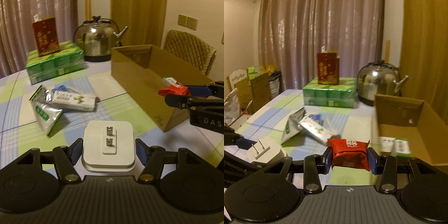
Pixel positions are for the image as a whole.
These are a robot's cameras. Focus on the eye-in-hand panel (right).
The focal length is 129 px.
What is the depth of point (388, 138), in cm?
40.9
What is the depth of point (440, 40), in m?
0.56
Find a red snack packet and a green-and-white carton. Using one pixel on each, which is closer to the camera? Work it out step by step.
Red snack packet: pixel (350, 153), depth ≈ 12.9 cm
Green-and-white carton: pixel (401, 145), depth ≈ 24.9 cm
Compare the depths: 12.9 < 24.9
Answer: red snack packet
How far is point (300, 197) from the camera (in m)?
0.05
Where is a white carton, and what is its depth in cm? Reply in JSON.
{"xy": [387, 143], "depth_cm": 38.9}
